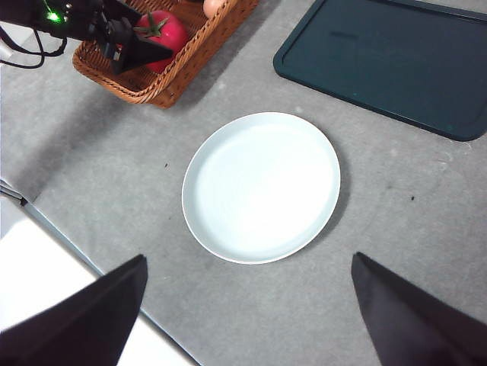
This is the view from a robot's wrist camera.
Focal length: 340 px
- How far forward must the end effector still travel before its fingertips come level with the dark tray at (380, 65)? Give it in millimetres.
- 336 millimetres
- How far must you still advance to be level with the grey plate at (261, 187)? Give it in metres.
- 0.267 metres
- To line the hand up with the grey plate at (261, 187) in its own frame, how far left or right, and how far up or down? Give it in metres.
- Right 0.014 metres, down 0.079 metres
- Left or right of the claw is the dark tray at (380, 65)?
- Right
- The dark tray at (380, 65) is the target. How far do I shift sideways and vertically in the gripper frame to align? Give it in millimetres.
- Right 159 millimetres, up 53 millimetres
